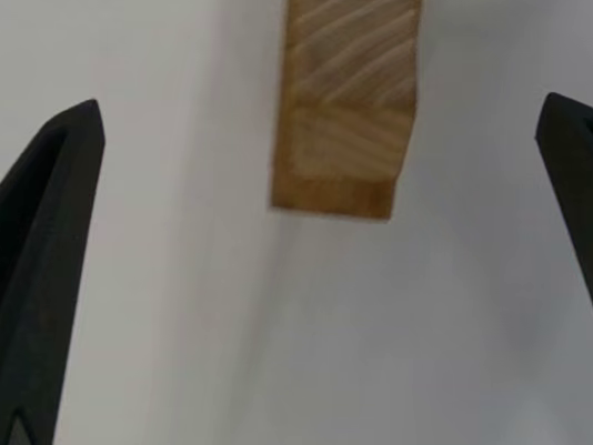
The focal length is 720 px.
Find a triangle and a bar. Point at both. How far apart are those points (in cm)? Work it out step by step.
Triangle: at (353, 61), depth: about 15.1 cm
Bar: at (333, 193), depth: about 16.6 cm
Gap across the image: about 2.9 cm
Depth gap = 16.6 - 15.1 = 1.5 cm
Distance = sqrt(gap across the image^2 + depth gap^2) = sqrt(2.9^2 + 1.5^2) = 3.3 cm
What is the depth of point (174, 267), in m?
0.225
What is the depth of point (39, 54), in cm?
20.5
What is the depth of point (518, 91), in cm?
20.2
